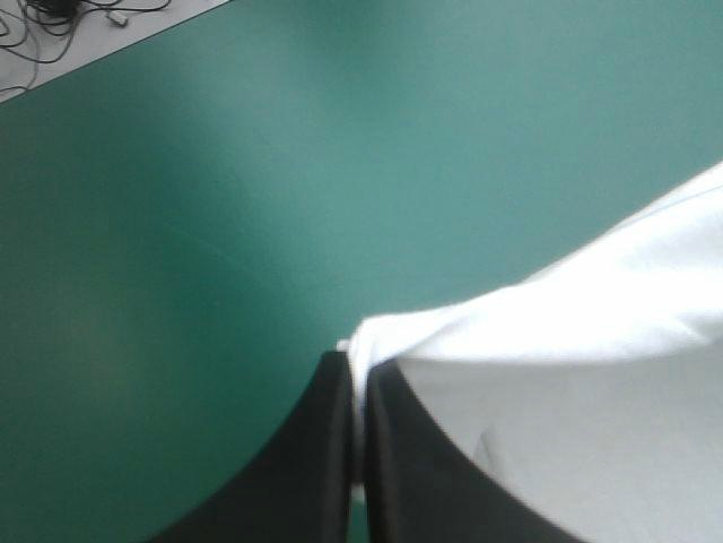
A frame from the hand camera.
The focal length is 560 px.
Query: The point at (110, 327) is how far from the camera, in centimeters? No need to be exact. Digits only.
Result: 44
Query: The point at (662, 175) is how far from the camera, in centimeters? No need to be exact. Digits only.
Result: 44
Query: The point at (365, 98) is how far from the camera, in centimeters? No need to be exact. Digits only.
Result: 50
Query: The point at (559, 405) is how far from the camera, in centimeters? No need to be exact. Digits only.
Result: 37
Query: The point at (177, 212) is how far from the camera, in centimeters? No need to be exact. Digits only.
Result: 48
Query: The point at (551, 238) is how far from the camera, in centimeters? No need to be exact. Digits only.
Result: 43
